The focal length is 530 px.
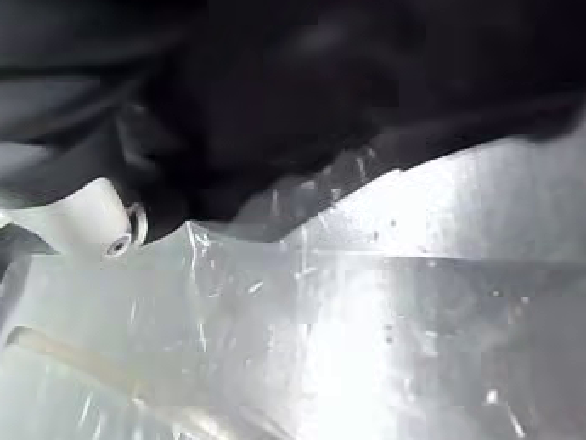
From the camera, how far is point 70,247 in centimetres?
13.4

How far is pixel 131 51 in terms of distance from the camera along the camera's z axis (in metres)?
0.11

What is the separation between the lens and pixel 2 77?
0.10 metres

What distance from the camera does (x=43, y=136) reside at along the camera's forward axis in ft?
0.33

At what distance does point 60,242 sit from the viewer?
13.1cm

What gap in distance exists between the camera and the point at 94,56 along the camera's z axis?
0.11m

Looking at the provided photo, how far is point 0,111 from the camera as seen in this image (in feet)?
0.36

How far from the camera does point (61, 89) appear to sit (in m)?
0.11

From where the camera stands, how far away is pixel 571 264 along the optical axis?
0.13 m
